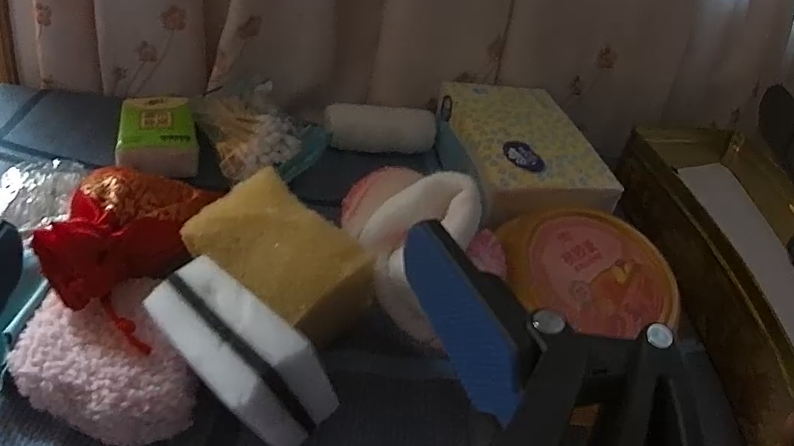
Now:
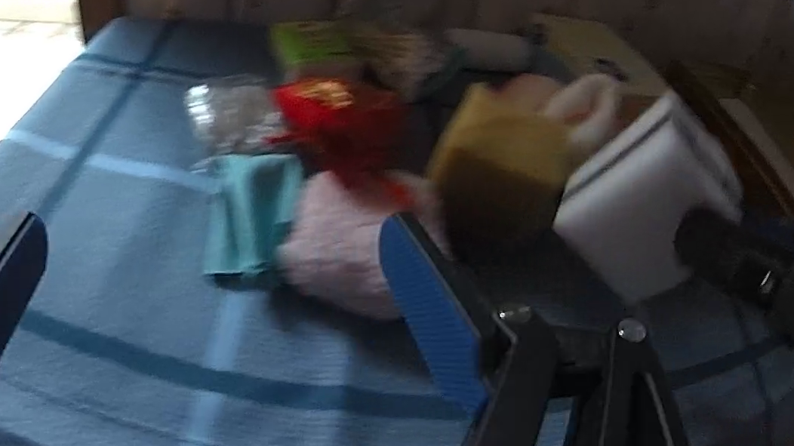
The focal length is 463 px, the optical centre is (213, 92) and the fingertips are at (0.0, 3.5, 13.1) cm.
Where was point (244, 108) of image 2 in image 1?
[43, 198]
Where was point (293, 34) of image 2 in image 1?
[134, 113]
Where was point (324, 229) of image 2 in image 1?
[45, 342]
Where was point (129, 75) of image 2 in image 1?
out of view
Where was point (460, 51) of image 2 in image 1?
[326, 134]
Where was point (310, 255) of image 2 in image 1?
[24, 368]
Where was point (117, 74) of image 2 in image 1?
out of view
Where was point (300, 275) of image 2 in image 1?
[21, 387]
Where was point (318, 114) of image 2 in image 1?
[89, 216]
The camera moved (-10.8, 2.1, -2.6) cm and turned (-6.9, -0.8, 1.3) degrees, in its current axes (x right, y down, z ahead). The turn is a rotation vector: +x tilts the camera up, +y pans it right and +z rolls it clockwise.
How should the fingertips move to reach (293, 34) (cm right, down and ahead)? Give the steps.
In image 1: (134, 113)
Lens distortion: small
Corrected for the turn = (134, 113) rotated by (6.9, 0.8, -1.3) degrees = (140, 59)
Disparity in x = 140 - 293 = -153 px
Pixels from centre = 140 - 213 = -73 px
Depth = (focal length × move right - pixels from centre × move ahead) / disparity = (463 × (-10.8) - (-73) × (-2.6)) / (-153) = (-5000.4 - 189.8) / (-153) = -5190.2 / (-153) = 33.9 cm
Right of the camera ≈ 6.0 cm
Down from the camera ≈ -4.3 cm
From the fingertips = (right, down, depth) - fingertips = (6.0, -4.3, 33.9) - (0.0, 3.5, 13.1) = (6.0, -7.8, 20.8) cm
If I closed now, would that point be between the fingertips? no
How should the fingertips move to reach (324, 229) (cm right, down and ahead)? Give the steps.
In image 1: (45, 342)
Lens distortion: too large to triangulate
Depth ≈ 17.9 cm
Right of the camera ≈ 4.5 cm
Down from the camera ≈ 5.6 cm
From the fingertips = (right, down, depth) - fingertips = (4.5, 5.6, 17.9) - (0.0, 3.5, 13.1) = (4.5, 2.1, 4.8) cm
If I closed now, would that point be between the fingertips? no
